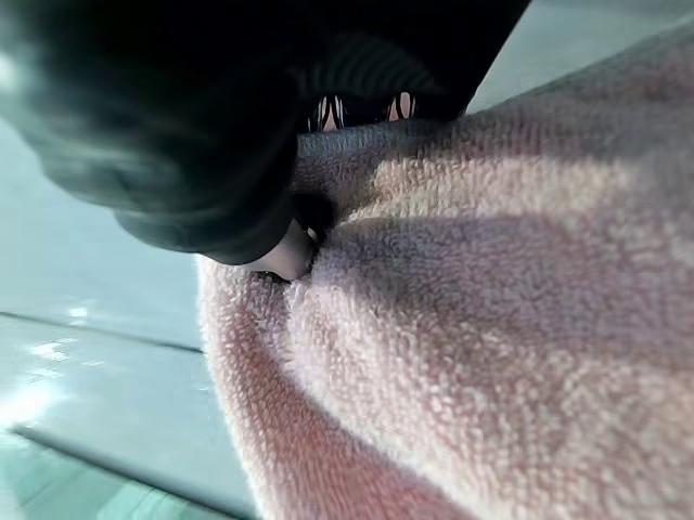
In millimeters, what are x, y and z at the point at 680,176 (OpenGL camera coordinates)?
(102, 29, -98)

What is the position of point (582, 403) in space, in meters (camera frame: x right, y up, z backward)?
(0.065, -0.033, -0.088)

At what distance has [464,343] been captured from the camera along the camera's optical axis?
3.87 inches

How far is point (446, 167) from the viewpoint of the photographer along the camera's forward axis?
9.2 centimetres

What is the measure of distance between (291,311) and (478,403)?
0.187 ft

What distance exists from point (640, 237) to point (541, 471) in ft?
0.248

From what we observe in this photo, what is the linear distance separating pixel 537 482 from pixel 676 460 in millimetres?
29

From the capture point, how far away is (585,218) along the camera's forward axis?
0.106 metres

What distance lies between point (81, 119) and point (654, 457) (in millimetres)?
127

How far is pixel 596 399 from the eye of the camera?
88mm

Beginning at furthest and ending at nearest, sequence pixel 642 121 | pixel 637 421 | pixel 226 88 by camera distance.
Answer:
pixel 642 121 > pixel 637 421 > pixel 226 88

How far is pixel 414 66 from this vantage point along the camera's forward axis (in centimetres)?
9.0

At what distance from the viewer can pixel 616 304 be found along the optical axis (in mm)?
100

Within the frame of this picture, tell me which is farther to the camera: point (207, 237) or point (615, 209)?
point (615, 209)

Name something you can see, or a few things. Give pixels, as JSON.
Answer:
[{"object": "towel", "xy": [489, 303]}]

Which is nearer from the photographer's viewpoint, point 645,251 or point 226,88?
point 226,88

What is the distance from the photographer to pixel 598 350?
0.096 metres

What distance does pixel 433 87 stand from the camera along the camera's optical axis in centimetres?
9.3
